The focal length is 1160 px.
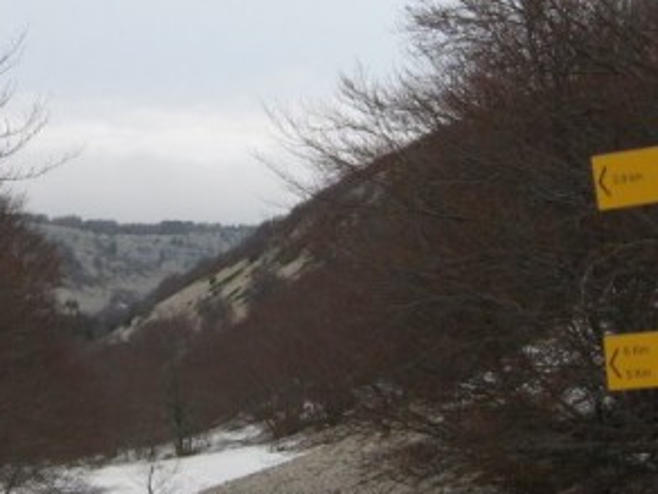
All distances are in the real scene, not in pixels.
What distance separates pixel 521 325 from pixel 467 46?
354cm

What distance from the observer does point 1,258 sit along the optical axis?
2344cm

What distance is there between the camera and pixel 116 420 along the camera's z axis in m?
47.9

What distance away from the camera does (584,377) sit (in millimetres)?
14104

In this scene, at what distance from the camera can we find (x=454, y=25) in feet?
47.7

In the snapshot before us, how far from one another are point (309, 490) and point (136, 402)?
35.1m

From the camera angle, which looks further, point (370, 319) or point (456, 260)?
point (370, 319)

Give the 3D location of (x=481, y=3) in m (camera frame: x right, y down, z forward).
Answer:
(1.83, -2.95, 14.11)

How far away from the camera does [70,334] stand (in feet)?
142

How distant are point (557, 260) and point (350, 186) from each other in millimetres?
3704

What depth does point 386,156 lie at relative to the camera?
50.9 feet

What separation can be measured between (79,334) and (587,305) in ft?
137

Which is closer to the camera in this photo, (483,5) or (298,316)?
(483,5)

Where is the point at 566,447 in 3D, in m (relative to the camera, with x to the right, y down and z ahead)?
(2.86, 2.42, 14.26)

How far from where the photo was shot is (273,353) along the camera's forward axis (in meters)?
32.1

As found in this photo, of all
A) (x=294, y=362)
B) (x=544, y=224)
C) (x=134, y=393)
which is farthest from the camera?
(x=134, y=393)

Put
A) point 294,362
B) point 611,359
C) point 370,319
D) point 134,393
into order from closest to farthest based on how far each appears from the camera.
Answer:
point 611,359 → point 370,319 → point 294,362 → point 134,393

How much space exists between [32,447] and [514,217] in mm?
16705

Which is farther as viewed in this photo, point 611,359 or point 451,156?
point 451,156

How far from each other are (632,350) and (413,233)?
11.7 meters

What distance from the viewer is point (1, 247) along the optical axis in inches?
956

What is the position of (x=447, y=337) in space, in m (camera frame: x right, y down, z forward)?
(1.58, 1.21, 15.70)

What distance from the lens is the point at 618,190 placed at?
12.8 feet
